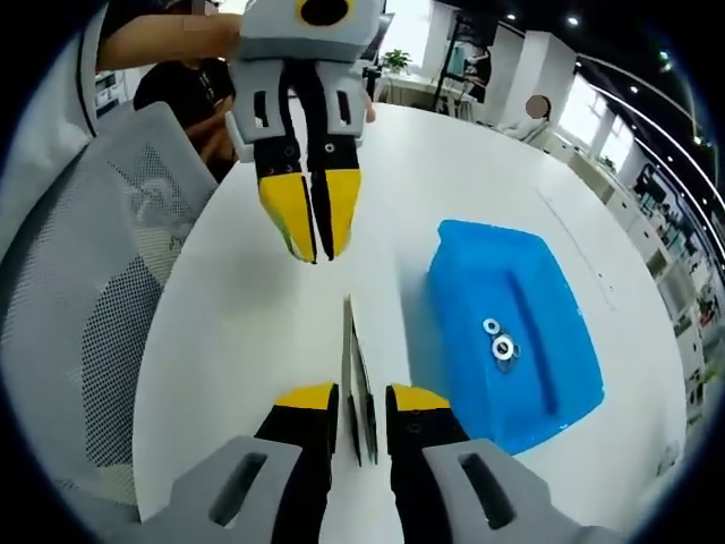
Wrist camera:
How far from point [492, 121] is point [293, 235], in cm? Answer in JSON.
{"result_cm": 479.9}

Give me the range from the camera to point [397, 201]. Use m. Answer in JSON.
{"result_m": 0.274}

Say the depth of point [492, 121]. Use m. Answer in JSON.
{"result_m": 3.219}

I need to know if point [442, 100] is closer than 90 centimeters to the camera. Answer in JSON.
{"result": false}

